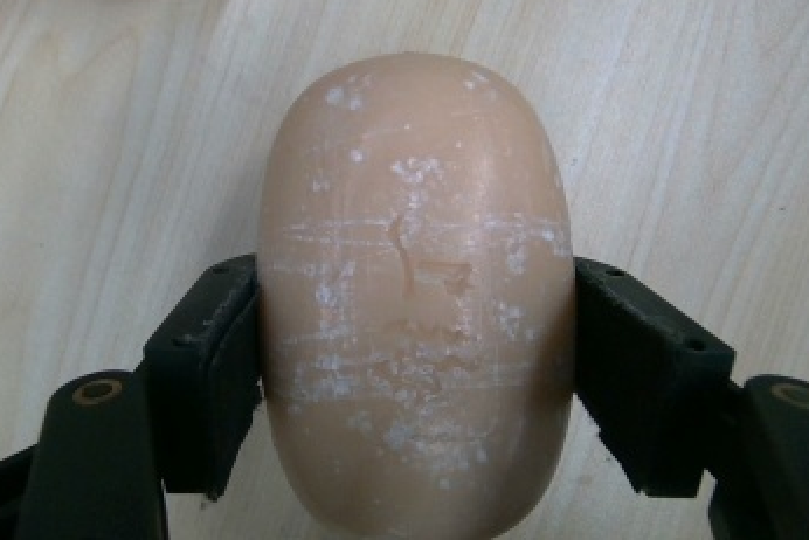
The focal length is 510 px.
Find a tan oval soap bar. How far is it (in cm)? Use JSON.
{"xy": [417, 262], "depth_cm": 7.4}
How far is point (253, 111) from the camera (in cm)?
13.9
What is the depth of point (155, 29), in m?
0.139
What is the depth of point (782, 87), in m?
0.140
